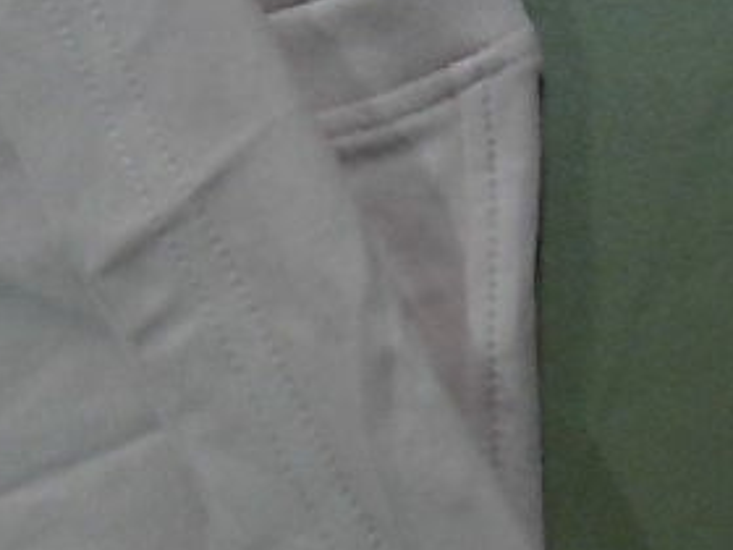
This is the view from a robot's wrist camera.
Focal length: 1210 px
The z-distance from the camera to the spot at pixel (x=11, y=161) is 186 millimetres.
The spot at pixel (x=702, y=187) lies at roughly 173 millimetres from the camera.
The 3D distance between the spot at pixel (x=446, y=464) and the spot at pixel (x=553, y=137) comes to 50 millimetres.
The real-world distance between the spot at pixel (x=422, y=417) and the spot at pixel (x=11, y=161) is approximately 73 millimetres.
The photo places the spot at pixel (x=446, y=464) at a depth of 174 millimetres.
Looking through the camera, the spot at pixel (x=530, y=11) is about 177 millimetres away.
